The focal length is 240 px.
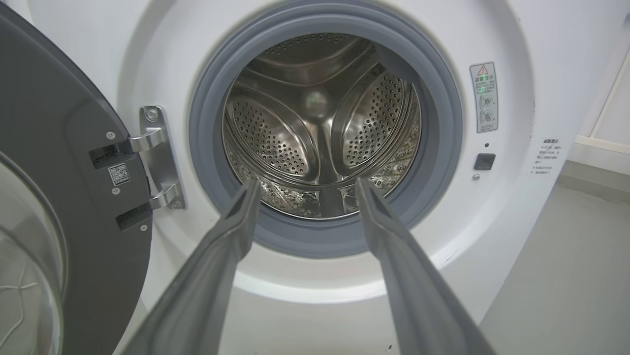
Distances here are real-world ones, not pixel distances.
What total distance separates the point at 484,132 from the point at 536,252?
82.2cm

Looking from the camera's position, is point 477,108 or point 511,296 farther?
point 511,296

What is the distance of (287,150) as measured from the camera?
72.8 cm

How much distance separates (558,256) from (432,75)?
0.958 m

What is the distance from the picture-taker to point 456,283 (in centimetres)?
38.5

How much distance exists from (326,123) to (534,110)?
18.86 inches

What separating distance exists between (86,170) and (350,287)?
390 millimetres

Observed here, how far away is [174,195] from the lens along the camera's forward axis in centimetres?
32.9

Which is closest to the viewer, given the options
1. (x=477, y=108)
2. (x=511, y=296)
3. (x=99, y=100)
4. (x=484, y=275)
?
(x=99, y=100)

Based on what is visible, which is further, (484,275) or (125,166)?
(484,275)

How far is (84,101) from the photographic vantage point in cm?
21.1

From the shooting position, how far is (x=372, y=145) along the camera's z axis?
72.0cm

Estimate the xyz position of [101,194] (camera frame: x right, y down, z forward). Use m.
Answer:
(-0.214, 0.023, 0.239)

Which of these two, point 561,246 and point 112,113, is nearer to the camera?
point 112,113

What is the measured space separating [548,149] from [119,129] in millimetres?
485

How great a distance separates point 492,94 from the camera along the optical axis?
0.275 m

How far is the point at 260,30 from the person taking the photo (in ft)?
0.820

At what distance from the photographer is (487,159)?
1.020 feet

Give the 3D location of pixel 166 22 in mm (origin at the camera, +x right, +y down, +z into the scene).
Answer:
(-151, -153, 244)

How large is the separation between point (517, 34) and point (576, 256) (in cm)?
97.5

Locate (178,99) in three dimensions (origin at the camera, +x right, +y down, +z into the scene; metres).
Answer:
(-0.157, -0.084, 0.281)

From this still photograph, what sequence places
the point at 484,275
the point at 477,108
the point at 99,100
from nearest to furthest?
the point at 99,100 → the point at 477,108 → the point at 484,275

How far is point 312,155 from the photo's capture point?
73.2 cm
